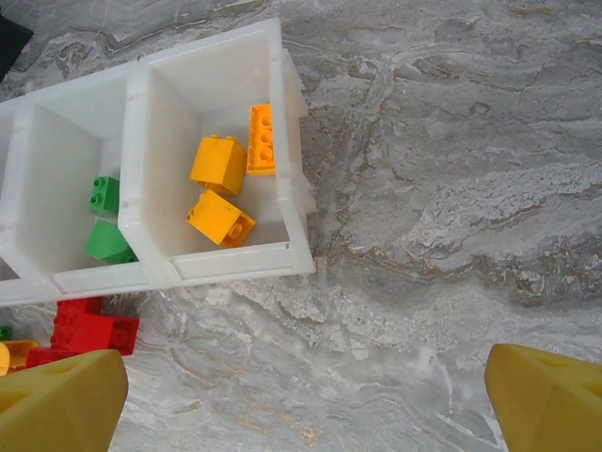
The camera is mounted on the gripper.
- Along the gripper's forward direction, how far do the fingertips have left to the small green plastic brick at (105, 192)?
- That'd be 9.8 inches.
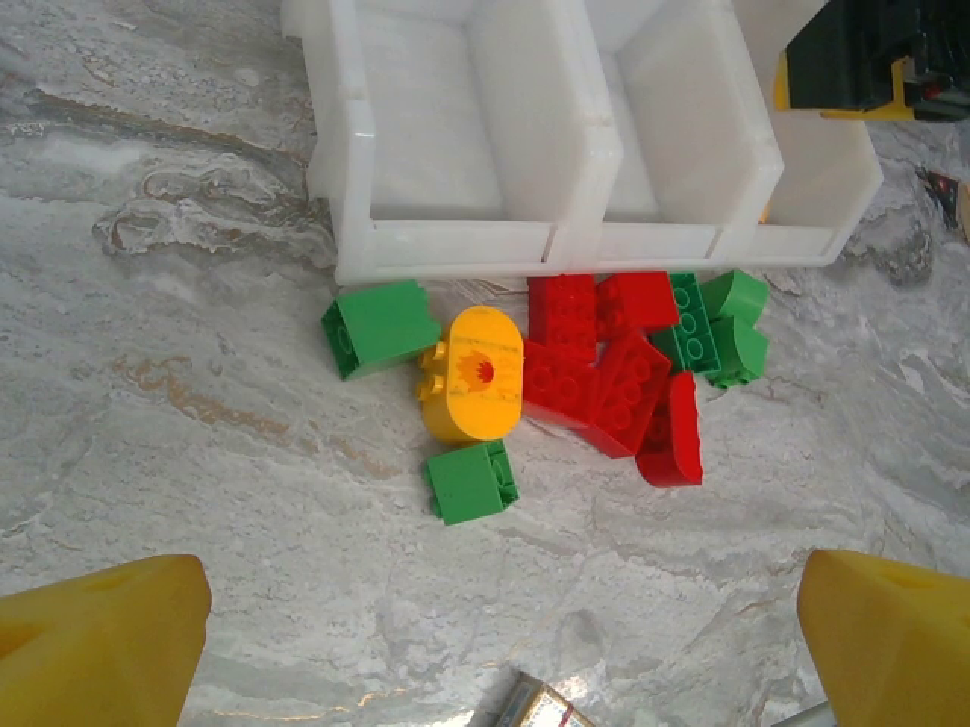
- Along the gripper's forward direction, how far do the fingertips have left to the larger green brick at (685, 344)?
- That'd be 9.7 inches.
